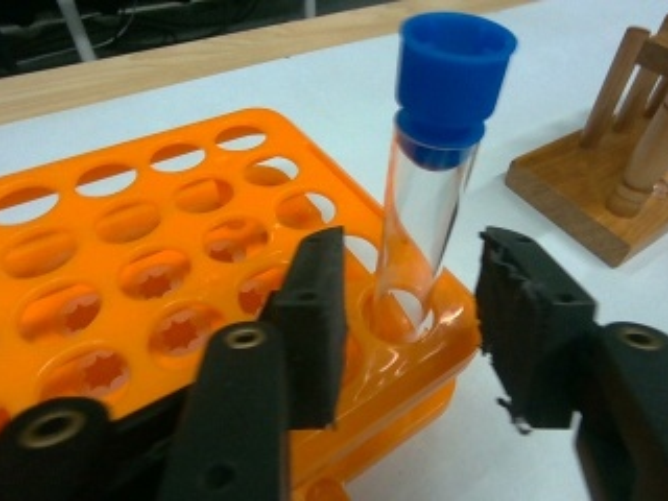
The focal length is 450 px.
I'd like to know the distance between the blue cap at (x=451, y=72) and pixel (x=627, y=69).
17.9 cm
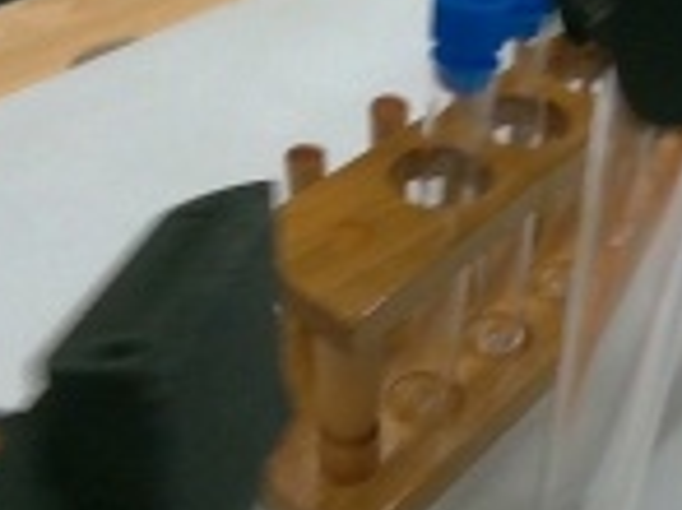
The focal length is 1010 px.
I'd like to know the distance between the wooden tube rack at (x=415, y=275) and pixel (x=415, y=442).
7.2 cm
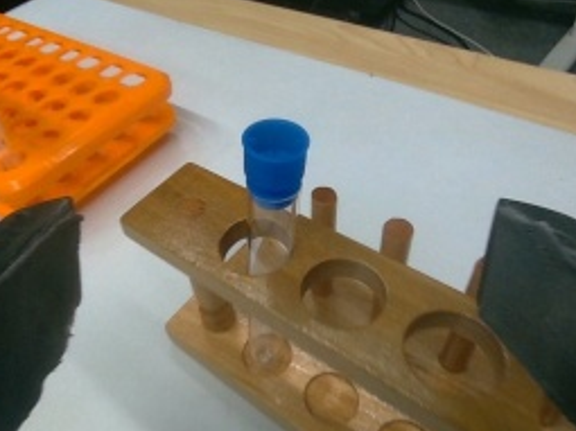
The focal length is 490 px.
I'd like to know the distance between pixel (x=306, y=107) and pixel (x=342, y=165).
6.5 cm
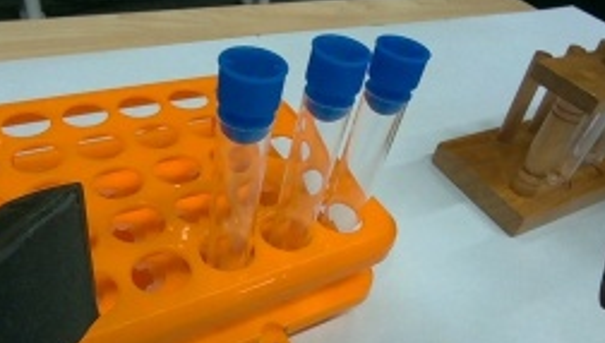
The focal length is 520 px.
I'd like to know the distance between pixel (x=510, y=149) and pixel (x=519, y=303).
10.5 cm
